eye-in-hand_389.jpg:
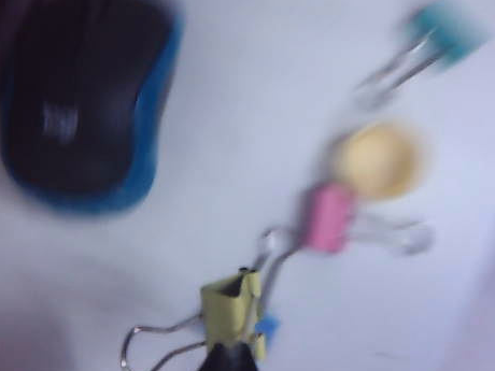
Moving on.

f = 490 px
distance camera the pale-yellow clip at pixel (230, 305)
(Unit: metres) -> roughly 0.115 metres
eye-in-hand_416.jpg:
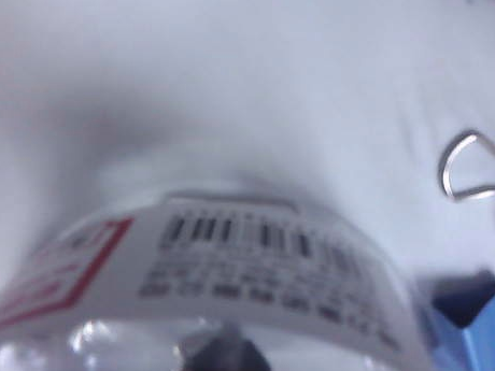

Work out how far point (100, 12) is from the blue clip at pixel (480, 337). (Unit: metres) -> roughly 0.095 metres
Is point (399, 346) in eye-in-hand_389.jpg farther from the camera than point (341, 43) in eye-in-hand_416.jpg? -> yes
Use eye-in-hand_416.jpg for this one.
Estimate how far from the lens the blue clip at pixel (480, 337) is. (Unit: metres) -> roughly 0.096 metres
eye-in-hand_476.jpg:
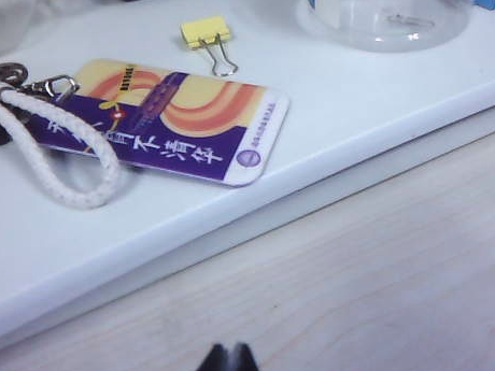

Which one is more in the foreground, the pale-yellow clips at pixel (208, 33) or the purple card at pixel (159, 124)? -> the purple card
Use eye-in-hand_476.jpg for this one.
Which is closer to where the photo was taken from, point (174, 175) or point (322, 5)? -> point (174, 175)
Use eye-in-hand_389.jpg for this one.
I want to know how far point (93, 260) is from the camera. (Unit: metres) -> roughly 0.195 metres
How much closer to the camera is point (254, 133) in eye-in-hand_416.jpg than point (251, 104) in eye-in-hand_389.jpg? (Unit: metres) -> 0.105 metres
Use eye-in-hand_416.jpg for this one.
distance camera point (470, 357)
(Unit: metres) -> roughly 0.096 metres
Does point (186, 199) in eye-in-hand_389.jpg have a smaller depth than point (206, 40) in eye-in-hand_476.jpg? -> yes
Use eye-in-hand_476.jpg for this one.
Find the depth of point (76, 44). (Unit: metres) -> roughly 0.299 metres
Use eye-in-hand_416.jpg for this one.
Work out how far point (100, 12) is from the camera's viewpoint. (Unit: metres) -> roughly 0.087 metres
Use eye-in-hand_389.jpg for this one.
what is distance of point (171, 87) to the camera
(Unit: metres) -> roughly 0.199 metres
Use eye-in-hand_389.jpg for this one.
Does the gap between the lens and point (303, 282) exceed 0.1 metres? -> yes
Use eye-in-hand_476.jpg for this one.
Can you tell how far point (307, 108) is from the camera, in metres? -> roughly 0.237 metres
